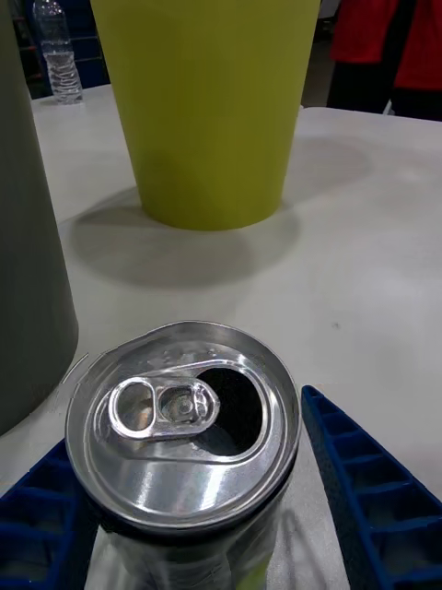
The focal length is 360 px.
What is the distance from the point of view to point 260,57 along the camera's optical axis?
0.854 ft

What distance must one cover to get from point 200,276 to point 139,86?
15.6 centimetres

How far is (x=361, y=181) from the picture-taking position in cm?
44.4

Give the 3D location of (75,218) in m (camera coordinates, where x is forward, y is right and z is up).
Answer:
(0.380, -0.152, 0.082)

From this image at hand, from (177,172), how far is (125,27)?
0.356ft

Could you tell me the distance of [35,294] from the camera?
0.181 meters

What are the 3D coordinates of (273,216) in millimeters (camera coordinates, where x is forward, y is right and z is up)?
(376, 56, 84)

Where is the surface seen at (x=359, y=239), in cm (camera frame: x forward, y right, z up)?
(33.8, 13.1, 5.4)

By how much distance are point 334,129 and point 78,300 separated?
0.547 meters

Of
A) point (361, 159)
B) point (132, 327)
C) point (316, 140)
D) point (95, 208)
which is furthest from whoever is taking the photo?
point (316, 140)

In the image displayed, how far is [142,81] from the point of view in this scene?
27.6 cm

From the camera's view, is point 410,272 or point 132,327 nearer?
point 132,327

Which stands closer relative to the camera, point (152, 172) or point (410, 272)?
point (410, 272)

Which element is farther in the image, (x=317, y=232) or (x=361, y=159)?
(x=361, y=159)

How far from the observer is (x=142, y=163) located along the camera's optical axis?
335 mm

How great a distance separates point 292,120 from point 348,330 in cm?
19.9

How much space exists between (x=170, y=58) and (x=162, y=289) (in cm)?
16.7

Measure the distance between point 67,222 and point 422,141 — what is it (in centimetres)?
53.9

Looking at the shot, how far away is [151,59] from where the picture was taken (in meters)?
0.261

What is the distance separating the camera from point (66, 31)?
29.87 inches

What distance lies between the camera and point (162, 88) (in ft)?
0.895

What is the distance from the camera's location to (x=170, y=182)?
329 millimetres

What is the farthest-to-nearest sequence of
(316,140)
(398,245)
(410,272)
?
(316,140)
(398,245)
(410,272)
